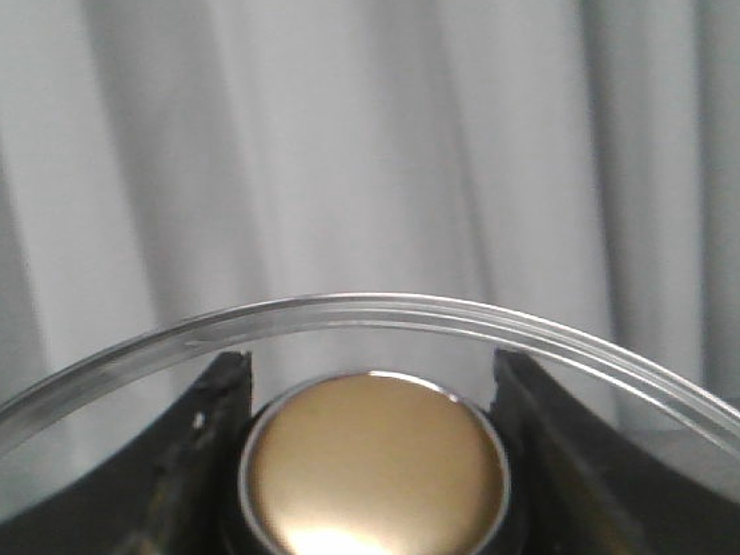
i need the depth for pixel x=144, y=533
roughly 6cm

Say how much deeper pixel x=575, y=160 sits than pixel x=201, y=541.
roughly 46cm

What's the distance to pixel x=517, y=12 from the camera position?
roughly 50cm

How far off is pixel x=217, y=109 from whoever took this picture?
roughly 52cm

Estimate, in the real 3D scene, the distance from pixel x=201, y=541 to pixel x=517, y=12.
roughly 50cm

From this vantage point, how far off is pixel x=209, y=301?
roughly 56cm

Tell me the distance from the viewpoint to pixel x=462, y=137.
roughly 54cm

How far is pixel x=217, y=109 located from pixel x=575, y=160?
roughly 30cm

